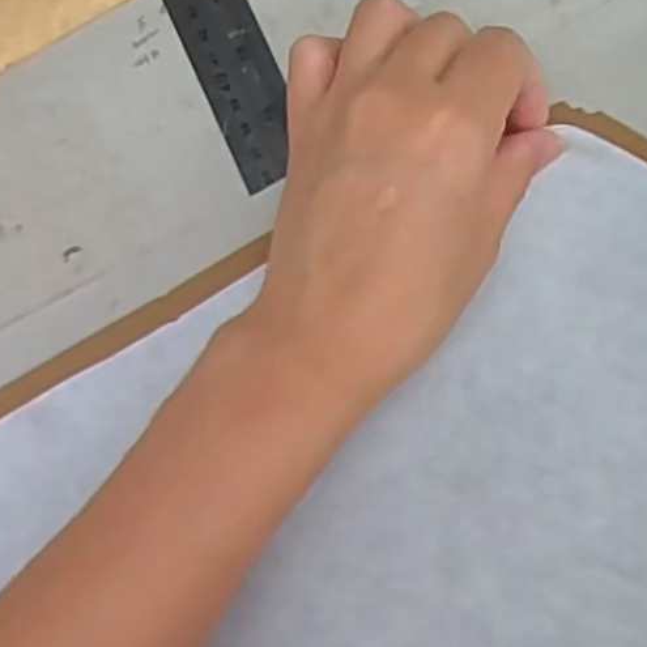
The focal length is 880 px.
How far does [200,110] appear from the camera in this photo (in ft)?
1.058

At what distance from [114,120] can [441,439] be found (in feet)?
0.547

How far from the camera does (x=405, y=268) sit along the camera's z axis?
24.4cm

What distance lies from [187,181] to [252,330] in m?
0.089

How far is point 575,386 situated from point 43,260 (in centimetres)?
19.4

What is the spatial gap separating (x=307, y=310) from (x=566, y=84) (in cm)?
13.5

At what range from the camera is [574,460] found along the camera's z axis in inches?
11.57

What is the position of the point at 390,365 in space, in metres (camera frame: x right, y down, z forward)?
(0.019, 0.011, 0.248)

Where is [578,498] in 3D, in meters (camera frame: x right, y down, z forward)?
(0.084, 0.057, 0.293)

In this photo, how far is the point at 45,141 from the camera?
1.076 ft

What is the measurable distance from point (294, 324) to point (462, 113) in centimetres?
7.5

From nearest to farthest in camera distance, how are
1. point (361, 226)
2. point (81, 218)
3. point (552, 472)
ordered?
point (361, 226), point (552, 472), point (81, 218)

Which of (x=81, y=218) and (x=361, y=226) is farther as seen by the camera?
(x=81, y=218)

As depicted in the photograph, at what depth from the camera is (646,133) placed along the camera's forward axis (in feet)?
0.997

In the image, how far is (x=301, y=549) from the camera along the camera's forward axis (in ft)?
0.984

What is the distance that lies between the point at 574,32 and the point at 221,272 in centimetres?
15.3

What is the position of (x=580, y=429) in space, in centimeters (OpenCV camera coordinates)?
(8.5, 3.5, 29.4)

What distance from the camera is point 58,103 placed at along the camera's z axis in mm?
328

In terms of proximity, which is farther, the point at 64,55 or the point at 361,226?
the point at 64,55

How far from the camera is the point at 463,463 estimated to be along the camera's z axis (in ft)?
0.980

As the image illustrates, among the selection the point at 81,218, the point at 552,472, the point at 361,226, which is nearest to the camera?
the point at 361,226

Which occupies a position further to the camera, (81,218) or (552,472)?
(81,218)

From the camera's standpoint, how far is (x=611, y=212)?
0.981ft
